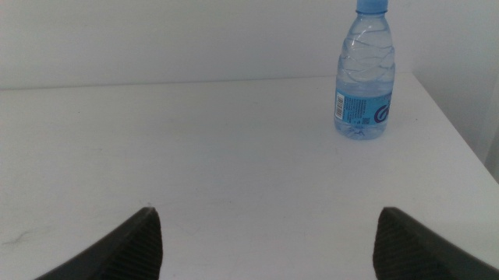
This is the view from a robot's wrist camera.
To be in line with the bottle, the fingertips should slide 12 cm right.
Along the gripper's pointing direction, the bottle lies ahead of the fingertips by 30 cm.
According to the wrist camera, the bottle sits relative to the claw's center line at 2 cm up.
